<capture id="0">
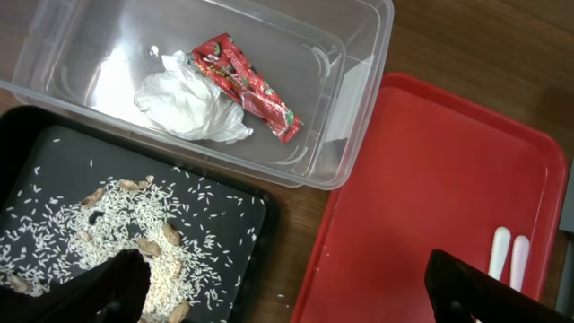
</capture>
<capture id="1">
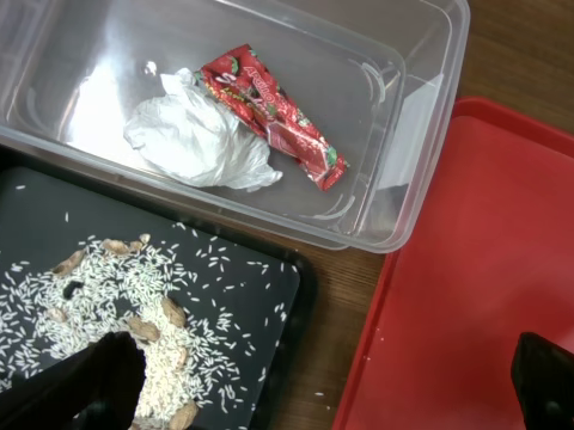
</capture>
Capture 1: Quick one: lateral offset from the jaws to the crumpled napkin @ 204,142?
left by 0.089 meters

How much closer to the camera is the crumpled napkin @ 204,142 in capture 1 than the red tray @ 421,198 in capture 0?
0.079 meters

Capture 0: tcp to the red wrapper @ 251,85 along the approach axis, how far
0.252 meters

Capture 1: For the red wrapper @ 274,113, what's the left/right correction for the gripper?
left by 0.044 meters

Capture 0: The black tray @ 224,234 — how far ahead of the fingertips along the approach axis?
0.178 meters

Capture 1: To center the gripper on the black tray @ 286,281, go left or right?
left

